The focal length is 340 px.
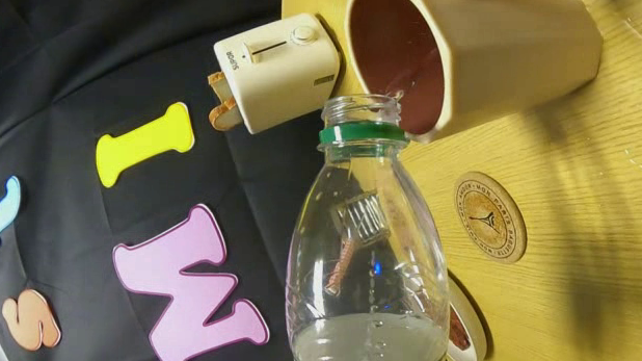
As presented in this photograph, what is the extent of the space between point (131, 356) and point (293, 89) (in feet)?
2.39

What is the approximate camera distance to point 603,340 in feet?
0.53

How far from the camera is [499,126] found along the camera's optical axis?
22.7 cm

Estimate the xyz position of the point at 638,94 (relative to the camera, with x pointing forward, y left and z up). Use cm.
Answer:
(11.0, -15.2, 6.1)

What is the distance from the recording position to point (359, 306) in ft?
0.31

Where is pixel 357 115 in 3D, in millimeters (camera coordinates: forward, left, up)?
(114, -12, 25)

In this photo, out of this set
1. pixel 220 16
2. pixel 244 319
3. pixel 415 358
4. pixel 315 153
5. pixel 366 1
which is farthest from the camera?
pixel 220 16

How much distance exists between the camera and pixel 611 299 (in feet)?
0.50

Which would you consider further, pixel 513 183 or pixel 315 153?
pixel 315 153

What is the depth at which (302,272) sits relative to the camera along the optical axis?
0.347 ft

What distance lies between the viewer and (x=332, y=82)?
0.46 meters

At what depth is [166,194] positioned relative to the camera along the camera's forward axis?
2.364ft

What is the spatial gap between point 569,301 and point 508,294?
8.4cm

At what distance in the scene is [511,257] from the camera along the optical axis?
0.26 m

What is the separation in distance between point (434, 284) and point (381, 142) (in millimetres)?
57

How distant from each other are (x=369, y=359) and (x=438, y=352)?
26 mm

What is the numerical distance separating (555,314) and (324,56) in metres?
0.42

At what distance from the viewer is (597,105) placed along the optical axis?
0.14 m

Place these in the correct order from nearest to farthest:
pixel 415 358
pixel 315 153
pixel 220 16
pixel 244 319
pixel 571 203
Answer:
pixel 415 358
pixel 571 203
pixel 244 319
pixel 315 153
pixel 220 16

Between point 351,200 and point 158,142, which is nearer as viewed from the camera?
point 351,200

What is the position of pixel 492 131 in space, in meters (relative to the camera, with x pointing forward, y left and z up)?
(0.236, -0.129, 0.048)

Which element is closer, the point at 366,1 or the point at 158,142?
the point at 366,1
